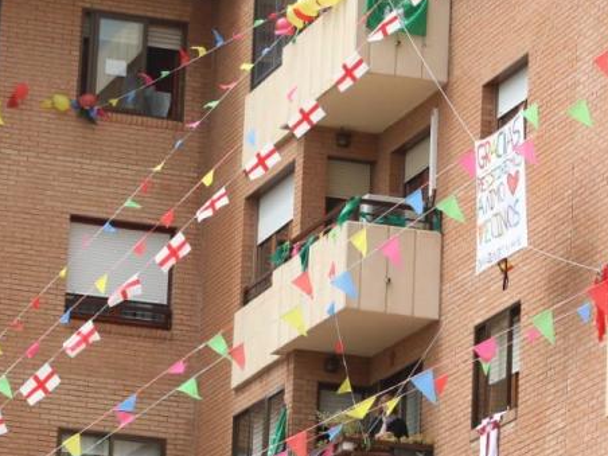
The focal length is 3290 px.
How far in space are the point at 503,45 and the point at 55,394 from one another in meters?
9.18

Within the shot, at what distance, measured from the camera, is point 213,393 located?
42.8 meters

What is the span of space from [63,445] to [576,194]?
1005 cm

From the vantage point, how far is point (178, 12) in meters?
45.1

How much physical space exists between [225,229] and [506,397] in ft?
28.8

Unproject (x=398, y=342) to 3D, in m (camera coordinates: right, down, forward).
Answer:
(1.11, 1.34, 38.67)

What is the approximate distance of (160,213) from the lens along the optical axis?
1748 inches

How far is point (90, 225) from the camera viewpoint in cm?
4403

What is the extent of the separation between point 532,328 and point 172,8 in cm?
1185

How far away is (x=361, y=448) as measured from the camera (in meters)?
36.9

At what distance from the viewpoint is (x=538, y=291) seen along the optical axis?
34.8 metres

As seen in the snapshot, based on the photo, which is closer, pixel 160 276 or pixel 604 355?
pixel 604 355

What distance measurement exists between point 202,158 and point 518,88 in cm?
893

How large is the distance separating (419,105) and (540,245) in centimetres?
477

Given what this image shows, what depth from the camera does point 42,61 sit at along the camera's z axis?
44.3m

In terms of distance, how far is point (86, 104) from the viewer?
4410 cm

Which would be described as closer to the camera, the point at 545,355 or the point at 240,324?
the point at 545,355

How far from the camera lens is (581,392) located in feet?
109

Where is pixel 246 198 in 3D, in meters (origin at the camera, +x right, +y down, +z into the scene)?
(-0.74, -0.38, 42.69)

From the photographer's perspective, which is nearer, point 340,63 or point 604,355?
point 604,355

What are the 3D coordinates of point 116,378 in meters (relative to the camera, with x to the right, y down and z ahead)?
(-2.47, 1.99, 43.42)
